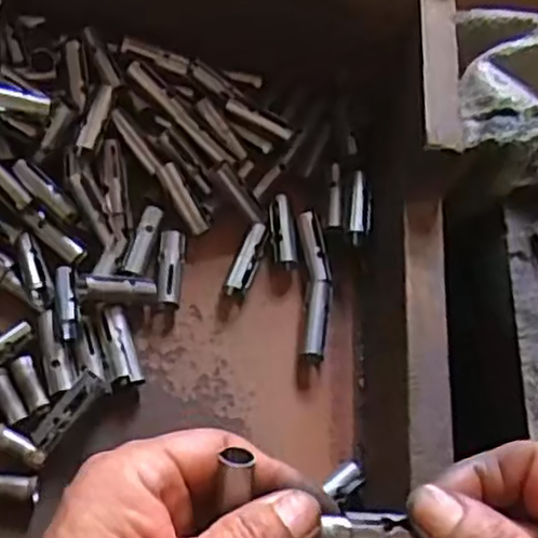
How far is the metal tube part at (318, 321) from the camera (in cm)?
35.2
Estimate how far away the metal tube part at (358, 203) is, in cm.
36.6
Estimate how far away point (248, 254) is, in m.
0.356
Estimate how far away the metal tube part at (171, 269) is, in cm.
35.8
